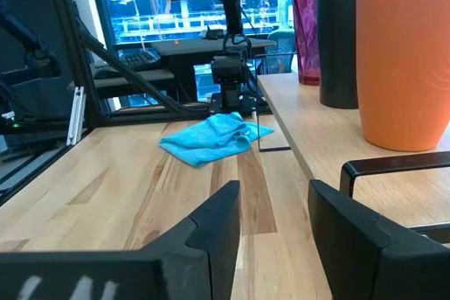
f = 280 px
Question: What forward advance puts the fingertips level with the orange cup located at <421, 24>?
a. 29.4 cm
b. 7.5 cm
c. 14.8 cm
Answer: b.

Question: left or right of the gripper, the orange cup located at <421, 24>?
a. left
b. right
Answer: b.

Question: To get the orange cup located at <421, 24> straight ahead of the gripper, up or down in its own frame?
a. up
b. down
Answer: a.

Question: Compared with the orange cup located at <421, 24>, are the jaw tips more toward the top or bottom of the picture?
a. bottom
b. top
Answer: a.

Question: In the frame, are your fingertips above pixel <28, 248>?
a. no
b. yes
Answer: b.

